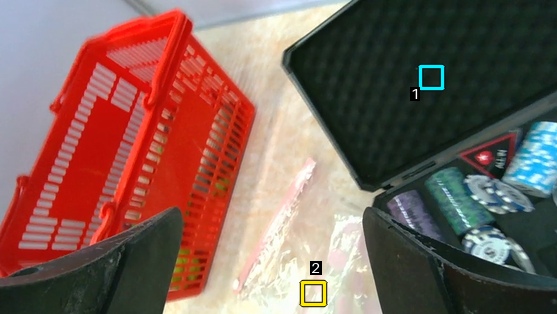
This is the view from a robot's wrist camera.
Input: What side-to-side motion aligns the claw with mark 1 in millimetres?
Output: 183 mm right to line up with mark 1.
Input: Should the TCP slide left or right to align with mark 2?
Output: Right, that's it.
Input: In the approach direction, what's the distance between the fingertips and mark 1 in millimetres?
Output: That'd be 231 mm.
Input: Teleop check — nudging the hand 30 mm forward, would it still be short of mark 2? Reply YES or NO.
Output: YES
